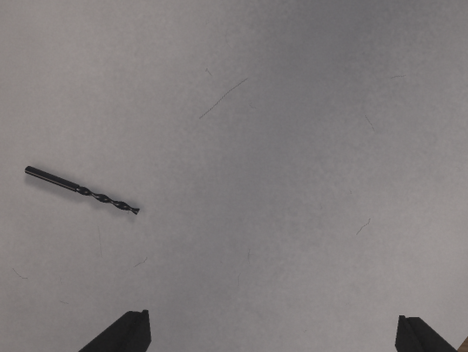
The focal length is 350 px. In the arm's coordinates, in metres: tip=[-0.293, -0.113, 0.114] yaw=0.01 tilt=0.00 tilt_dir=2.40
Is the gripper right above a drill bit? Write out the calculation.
Drill bit: at (77, 188)
Where the gripper would land: (276, 209)
Offset right in the picture ≈ -0.111 m
Offset up in the picture ≈ 0.010 m
Picture right, in the arm's axes = (cos(yaw), sin(yaw)) = (cos(0.01), sin(0.01)) = (1.000, 0.010)
Picture up, in the arm's axes = (-sin(yaw), cos(yaw)) = (-0.010, 1.000)
Move = offset right * picture right + offset up * picture up = -0.111 * (1.000, 0.010) + 0.010 * (-0.010, 1.000) = (-0.111, 0.009) m
Goal = tip + move = (-0.293, -0.113) + (-0.111, 0.009) = (-0.404, -0.104) m
Distance to move = sqrt((-0.111)^2 + 0.009^2) = 0.111 m
Lined up (within 0.02 m)? 0.111 >= 0.02, so no
